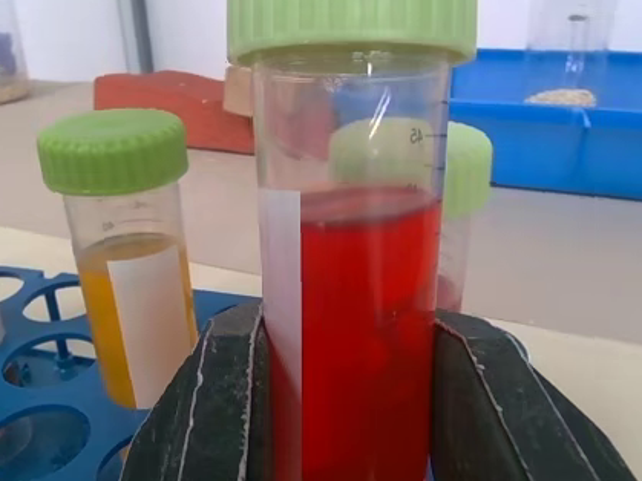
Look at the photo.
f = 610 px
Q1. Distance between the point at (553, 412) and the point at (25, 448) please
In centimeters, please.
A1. approximately 14.7 centimeters

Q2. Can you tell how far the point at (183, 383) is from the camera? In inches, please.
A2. approximately 2.8 inches

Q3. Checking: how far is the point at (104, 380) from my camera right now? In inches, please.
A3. approximately 6.3 inches

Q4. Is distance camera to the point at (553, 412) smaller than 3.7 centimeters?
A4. nope

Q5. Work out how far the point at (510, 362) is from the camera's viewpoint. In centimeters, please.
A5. approximately 7.5 centimeters

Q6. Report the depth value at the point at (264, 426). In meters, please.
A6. approximately 0.070 meters

